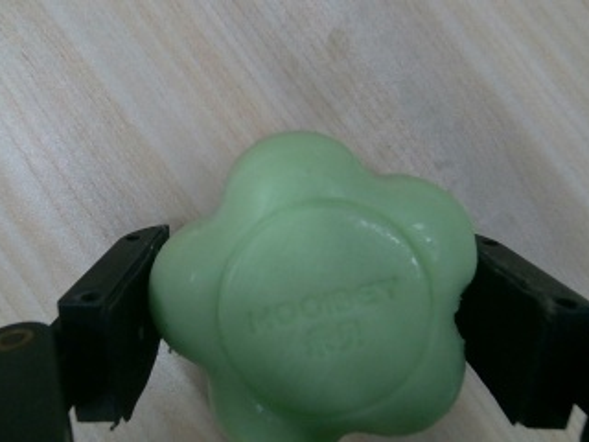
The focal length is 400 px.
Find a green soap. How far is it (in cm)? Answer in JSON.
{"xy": [310, 282], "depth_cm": 6.6}
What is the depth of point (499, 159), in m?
0.106
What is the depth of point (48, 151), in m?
0.103
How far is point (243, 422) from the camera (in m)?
0.072
